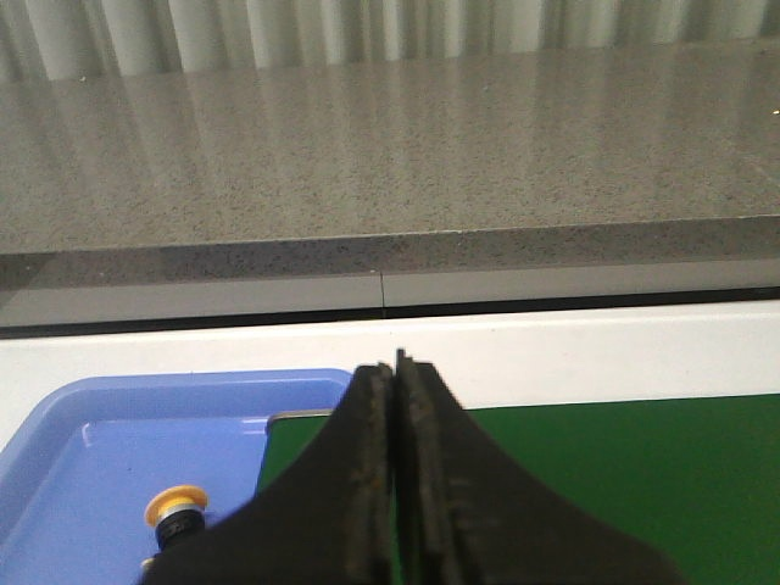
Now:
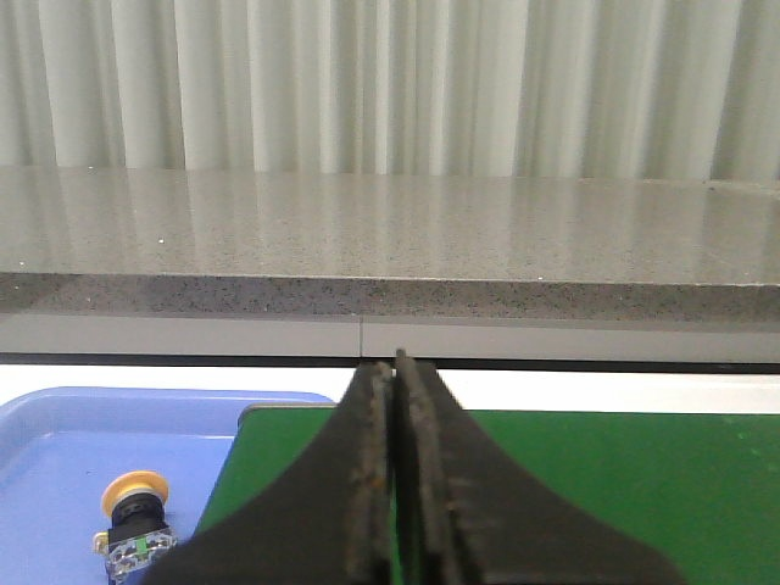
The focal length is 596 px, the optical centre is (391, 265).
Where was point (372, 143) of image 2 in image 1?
[379, 27]
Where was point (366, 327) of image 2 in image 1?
[386, 280]
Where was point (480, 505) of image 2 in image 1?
on the gripper
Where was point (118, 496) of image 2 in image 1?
[160, 513]
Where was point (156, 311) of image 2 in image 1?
[172, 279]
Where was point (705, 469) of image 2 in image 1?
[738, 475]
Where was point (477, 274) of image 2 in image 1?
[500, 221]
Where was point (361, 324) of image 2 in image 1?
[381, 278]
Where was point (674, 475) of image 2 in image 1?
[707, 484]
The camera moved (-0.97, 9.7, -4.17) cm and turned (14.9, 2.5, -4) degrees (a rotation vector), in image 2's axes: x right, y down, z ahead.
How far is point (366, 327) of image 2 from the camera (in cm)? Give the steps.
Same point in image 1: (386, 280)
Lens distortion: small
Corrected for the turn = (386, 280) rotated by (-14.9, -2.5, 4) degrees = (352, 438)
Parallax in y = 438 - 327 = 111 px
Pixels from centre = 438 - 265 = 173 px
Depth = (focal length × move down - pixels from centre × move ahead) / parallax = (596 × 9.7 - 173 × (-4.17)) / 111 = (5781.2 - (-721.41)) / 111 = 6502.61 / 111 = 58.6 cm
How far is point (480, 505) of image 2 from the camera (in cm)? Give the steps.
Same point in image 1: it moves with the camera, so can't triangulate
Depth ≈ 6.9 cm
